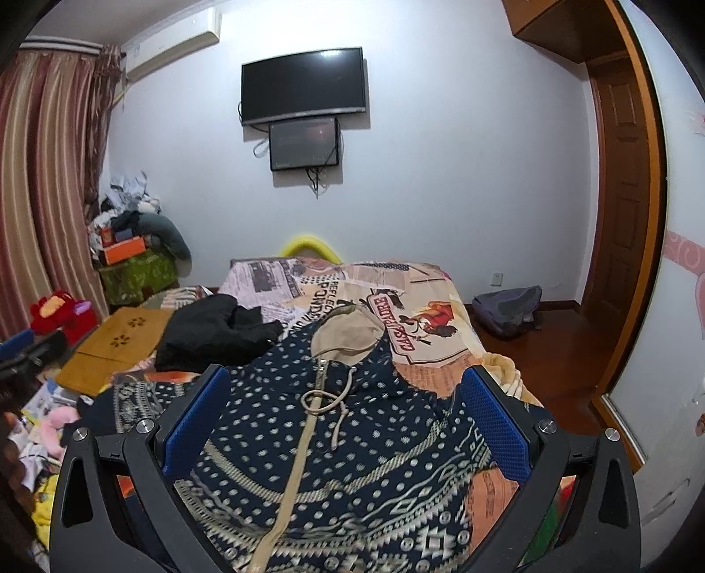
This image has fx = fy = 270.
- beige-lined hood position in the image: (348,335)
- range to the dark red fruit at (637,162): Can't see any dark red fruit
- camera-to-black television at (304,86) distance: 4 ft
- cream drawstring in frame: Yes
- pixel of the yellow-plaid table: Not in frame
